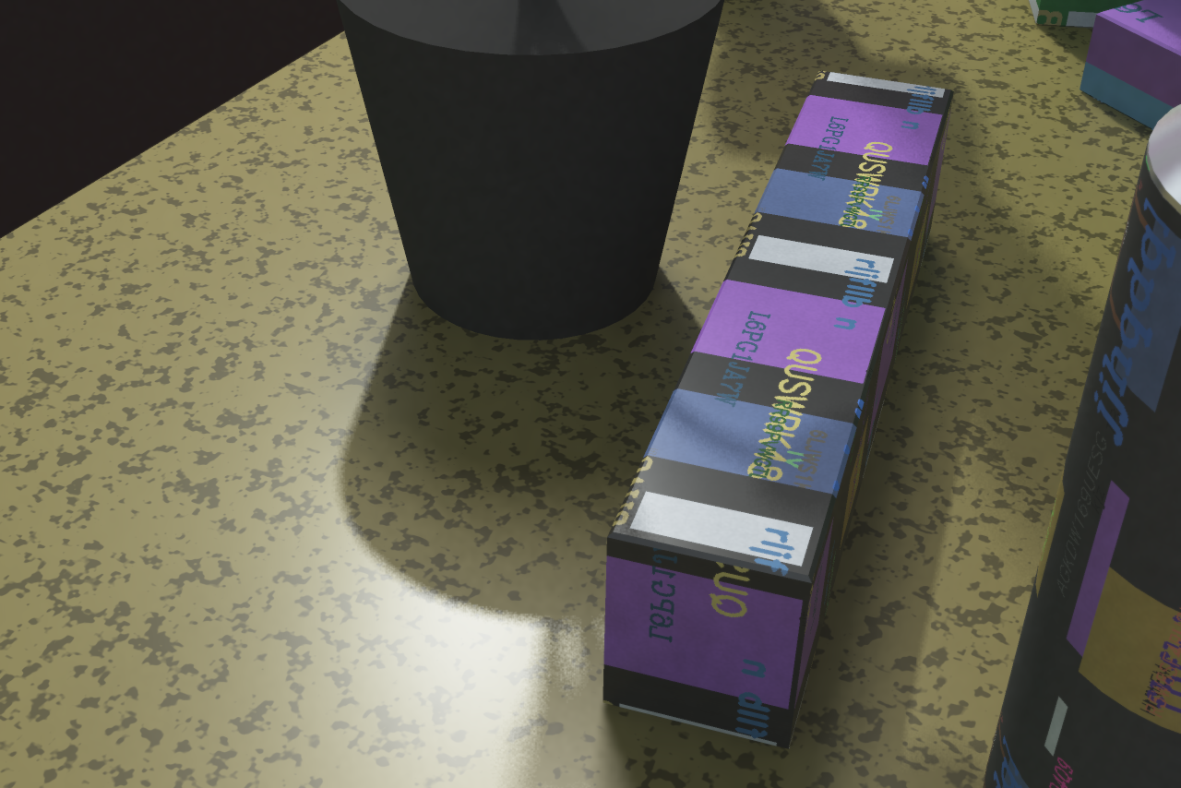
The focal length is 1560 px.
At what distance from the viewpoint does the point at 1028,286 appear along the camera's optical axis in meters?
0.41

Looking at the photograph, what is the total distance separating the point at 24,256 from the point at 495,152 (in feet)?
0.48

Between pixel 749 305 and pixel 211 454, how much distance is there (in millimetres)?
125

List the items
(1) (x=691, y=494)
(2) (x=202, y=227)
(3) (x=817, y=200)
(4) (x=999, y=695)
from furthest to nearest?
(2) (x=202, y=227) > (3) (x=817, y=200) > (4) (x=999, y=695) > (1) (x=691, y=494)

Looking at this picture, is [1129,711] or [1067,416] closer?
[1129,711]

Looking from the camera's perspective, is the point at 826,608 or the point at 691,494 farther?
the point at 826,608

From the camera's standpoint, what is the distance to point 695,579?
26.6cm

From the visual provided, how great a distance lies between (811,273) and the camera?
0.33 meters

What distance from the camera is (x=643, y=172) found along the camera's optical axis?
0.36 m

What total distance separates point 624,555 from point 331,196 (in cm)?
20.8

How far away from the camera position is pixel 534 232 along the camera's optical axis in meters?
0.36

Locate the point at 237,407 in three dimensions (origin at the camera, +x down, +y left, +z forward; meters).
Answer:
(0.003, 0.082, 0.363)

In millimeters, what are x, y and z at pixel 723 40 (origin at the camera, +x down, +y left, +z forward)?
(-119, -45, 526)

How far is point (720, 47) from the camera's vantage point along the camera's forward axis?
0.52 m

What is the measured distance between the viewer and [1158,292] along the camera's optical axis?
19.3 cm

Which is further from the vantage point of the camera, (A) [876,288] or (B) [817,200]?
(B) [817,200]

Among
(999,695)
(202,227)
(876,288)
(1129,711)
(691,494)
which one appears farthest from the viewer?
(202,227)

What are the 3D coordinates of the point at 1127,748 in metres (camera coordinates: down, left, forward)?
(0.051, -0.078, 0.226)

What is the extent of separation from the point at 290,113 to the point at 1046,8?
259 mm

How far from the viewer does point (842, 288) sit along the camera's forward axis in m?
0.33

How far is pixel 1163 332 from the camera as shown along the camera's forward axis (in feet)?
0.64

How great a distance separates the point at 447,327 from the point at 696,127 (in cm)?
12.7

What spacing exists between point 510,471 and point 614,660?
73mm
